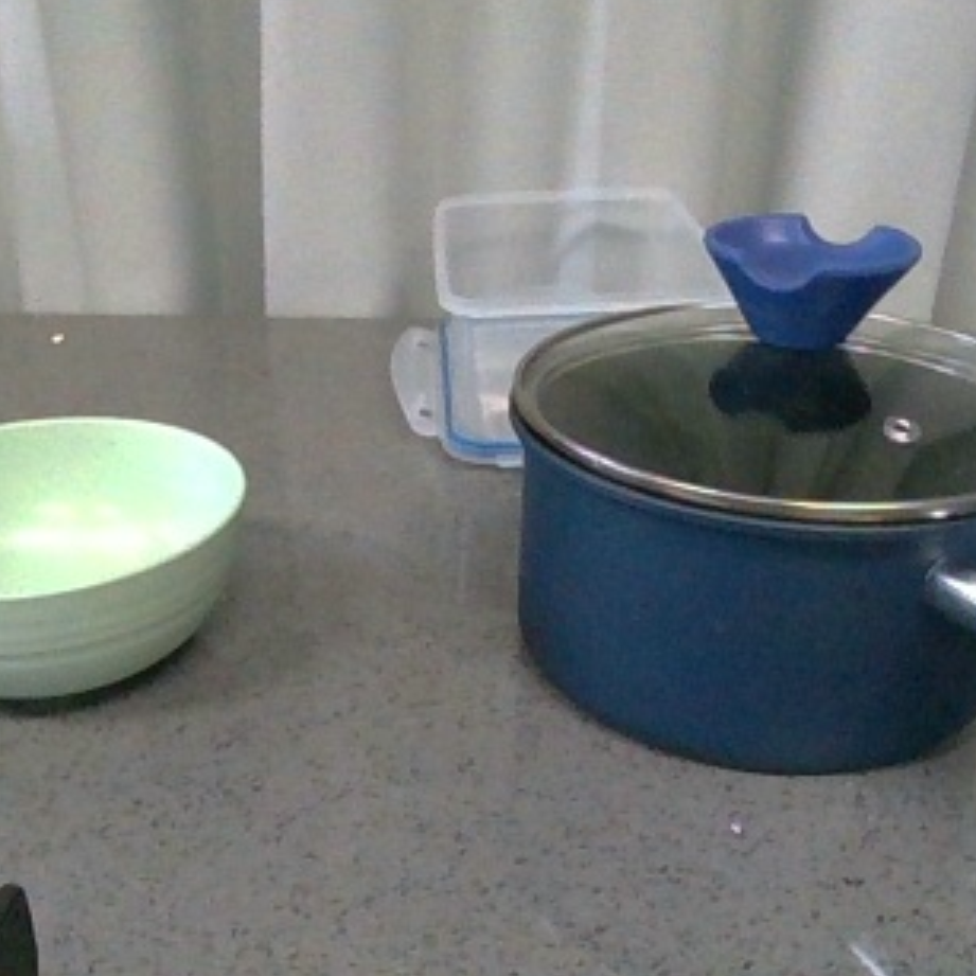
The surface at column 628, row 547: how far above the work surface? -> It's 6.7 cm up.
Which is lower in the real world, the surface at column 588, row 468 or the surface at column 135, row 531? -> It's the surface at column 135, row 531.
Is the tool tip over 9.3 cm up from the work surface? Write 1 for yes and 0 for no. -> 1
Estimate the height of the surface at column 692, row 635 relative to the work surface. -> It's 4.5 cm up.
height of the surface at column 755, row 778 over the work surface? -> It's 0.0 cm up.
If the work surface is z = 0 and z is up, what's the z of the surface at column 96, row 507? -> It's 2.7 cm up.
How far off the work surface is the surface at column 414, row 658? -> It's 0.0 cm up.
